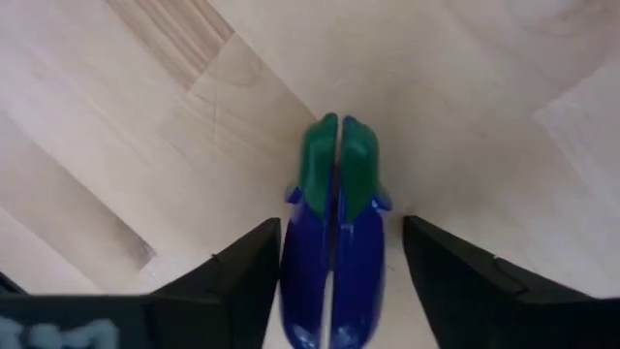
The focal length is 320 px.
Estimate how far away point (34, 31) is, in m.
0.10
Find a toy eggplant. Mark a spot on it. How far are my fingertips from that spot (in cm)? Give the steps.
Where the fingertips would meet: at (341, 229), depth ≈ 10.9 cm
Toy eggplant: at (334, 238), depth ≈ 8.6 cm
Ahead = object depth - fingertip depth = 8.6 - 10.9 = -2.3 cm
Right of the fingertips ≈ -0.4 cm
Down from the fingertips ≈ -0.1 cm
Straight-line distance = sqrt(ahead^2 + right^2 + down^2) = sqrt((-2.3)^2 + (-0.4)^2 + (-0.1)^2) = 2.3 cm
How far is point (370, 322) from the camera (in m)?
0.09
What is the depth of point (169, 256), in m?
0.13
